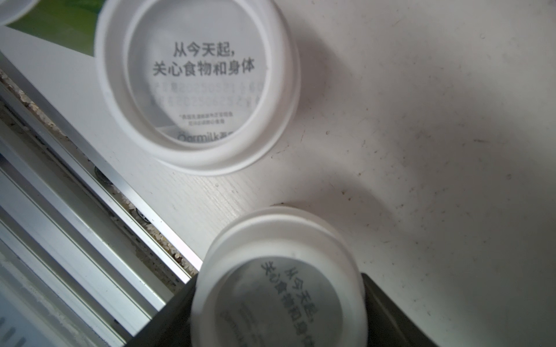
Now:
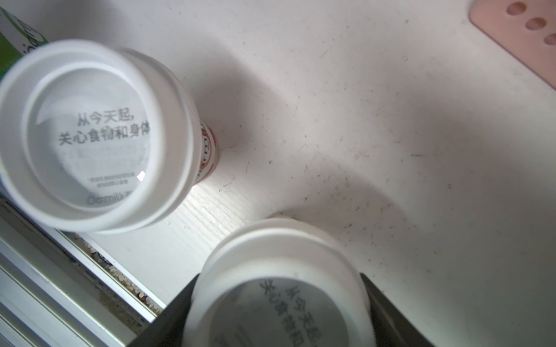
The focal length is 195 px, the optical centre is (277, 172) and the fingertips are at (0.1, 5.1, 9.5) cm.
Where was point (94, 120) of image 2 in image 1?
[191, 52]
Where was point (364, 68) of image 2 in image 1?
[437, 42]
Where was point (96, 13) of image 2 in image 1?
out of view
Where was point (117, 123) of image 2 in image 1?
[216, 57]
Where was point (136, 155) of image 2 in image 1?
[235, 94]
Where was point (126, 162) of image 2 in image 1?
[223, 101]
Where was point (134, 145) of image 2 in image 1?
[232, 84]
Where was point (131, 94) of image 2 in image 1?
[239, 26]
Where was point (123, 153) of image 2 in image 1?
[220, 92]
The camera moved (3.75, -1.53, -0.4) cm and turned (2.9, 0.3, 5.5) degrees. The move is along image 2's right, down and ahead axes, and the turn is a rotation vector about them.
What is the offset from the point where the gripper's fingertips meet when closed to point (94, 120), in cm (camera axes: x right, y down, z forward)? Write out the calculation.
In image 1: (191, 52)
Lens distortion: small
With the camera's turn undone = (191, 52) rotated by (-2.9, -0.3, -5.5) degrees = (182, 73)
Shift in x = 182 - 94 = 88 px
Pixels from centre = 182 - 277 = -95 px
Depth = (focal length * move right - pixels from centre * move ahead) / shift = (195 * 3.75 - (-95) * (-0.4)) / 88 = (731.25 - 38) / 88 = 693.25 / 88 = 7.9 cm
Right of the camera ~ -7.4 cm
Down from the camera ~ -1.9 cm
Offset = (right, down, depth) - fingertips = (-7.4, -1.9, 7.9) - (0.1, 5.1, 9.5) = (-7.5, -7.0, -1.6) cm
Between the fingers? no
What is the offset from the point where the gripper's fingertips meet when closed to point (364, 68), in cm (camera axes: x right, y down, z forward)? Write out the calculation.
In image 1: (437, 42)
Lens distortion: small
With the camera's turn undone = (437, 42) rotated by (-2.9, -0.3, -5.5) degrees = (418, 42)
Shift in x = 418 - 364 = 54 px
Pixels from centre = 418 - 277 = 141 px
Depth = (focal length * move right - pixels from centre * move ahead) / shift = (195 * 3.75 - 141 * (-0.4)) / 54 = (731.25 - (-56.4)) / 54 = 787.65 / 54 = 14.6 cm
Right of the camera ~ 6.5 cm
Down from the camera ~ -7.3 cm
Offset = (right, down, depth) - fingertips = (6.5, -7.3, 14.6) - (0.1, 5.1, 9.5) = (6.4, -12.4, 5.1) cm
Between the fingers? no
